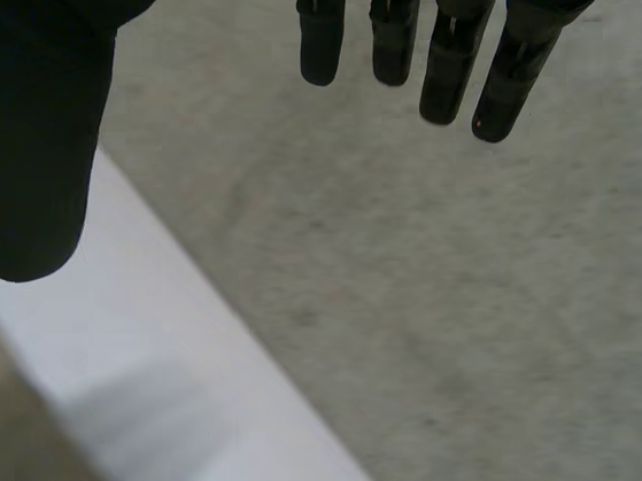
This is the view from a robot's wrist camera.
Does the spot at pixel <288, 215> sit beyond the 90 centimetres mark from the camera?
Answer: No
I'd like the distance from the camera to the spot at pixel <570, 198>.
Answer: 53.3 centimetres
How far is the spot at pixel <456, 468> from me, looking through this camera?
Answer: 55.4 centimetres
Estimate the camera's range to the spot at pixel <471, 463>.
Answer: 55.0 centimetres
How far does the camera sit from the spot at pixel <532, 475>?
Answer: 53.5 centimetres
